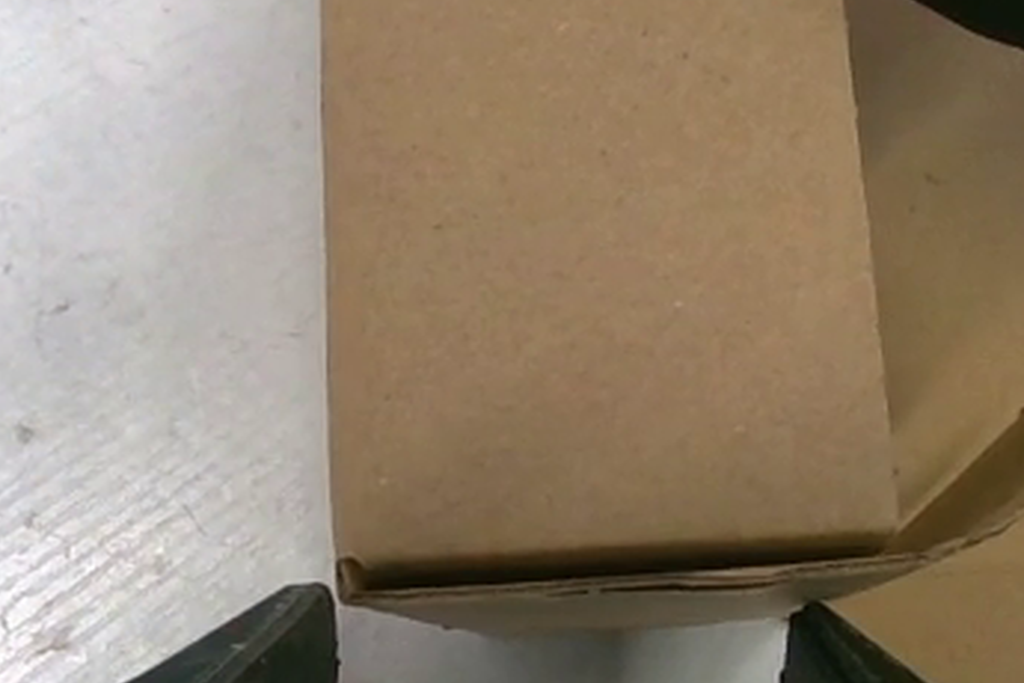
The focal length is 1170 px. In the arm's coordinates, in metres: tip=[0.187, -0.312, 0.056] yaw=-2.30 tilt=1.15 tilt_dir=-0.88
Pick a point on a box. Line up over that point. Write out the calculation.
Box: pixel (713, 328)
Spot straight below the gripper: (554, 622)
Gap right in the image ~ -0.002 m
Gap up in the image ~ 0.020 m
Image right, in the arm's axes = (cos(yaw), sin(yaw)) = (cos(-2.30), sin(-2.30)) = (-0.666, -0.746)
Image up, in the arm's axes = (-sin(yaw), cos(yaw)) = (0.746, -0.666)
Move = gap right * image right + gap up * image up = -0.002 * (-0.666, -0.746) + 0.020 * (0.746, -0.666) = (0.016, -0.012) m
Goal = tip + move = (0.187, -0.312) + (0.016, -0.012) = (0.203, -0.324) m
Distance to move = sqrt(0.016**2 + (-0.012)**2) = 0.02000 m
Lined up to begin with (within 0.02 m)? 0.02000 >= 0.02, so no
